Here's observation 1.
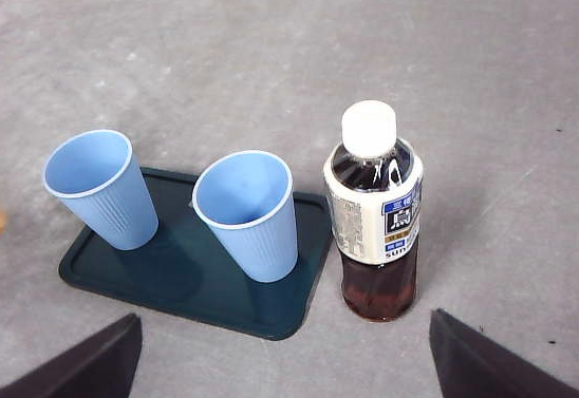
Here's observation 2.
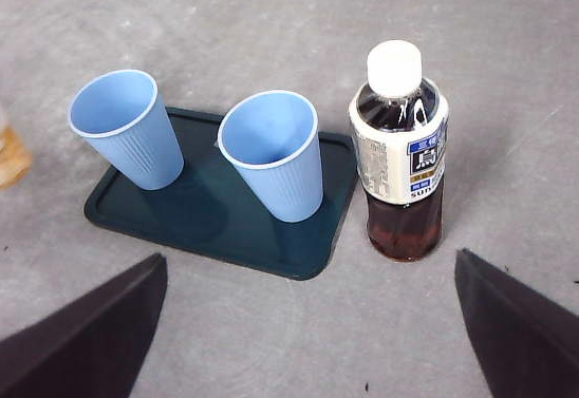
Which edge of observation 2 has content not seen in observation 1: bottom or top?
Bottom.
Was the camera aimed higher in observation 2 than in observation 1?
No.
